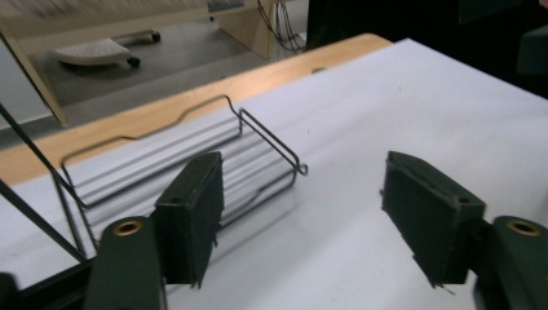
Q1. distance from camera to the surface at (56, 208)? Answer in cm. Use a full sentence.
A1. From the lens, the surface at (56, 208) is about 29 centimeters away.

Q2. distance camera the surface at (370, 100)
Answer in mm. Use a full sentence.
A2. Looking through the camera, the surface at (370, 100) is about 459 millimeters away.

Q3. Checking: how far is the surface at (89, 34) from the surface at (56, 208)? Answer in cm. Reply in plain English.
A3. Straight-line distance, the surface at (89, 34) to the surface at (56, 208): 115 centimeters.

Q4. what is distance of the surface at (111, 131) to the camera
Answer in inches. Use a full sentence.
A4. The surface at (111, 131) appears at a camera distance of 16 inches.

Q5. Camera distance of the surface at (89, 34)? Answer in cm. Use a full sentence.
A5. Relative to the camera, the surface at (89, 34) sits at a depth of 114 centimeters.

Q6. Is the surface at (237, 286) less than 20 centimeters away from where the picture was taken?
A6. No

